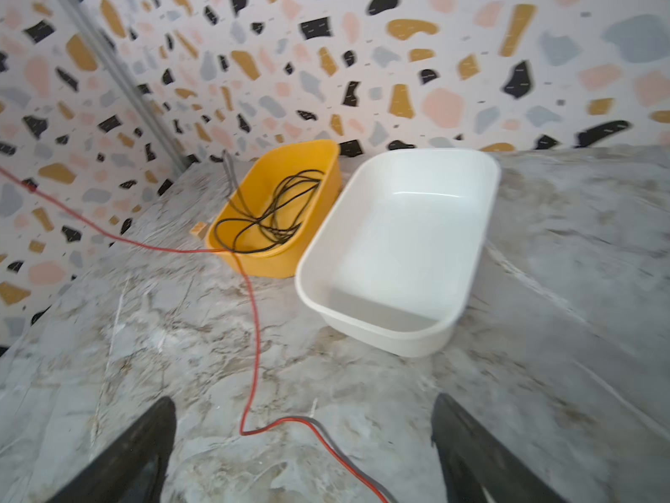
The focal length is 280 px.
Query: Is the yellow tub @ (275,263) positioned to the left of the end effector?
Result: yes
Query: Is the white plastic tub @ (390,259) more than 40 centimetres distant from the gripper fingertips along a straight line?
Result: no
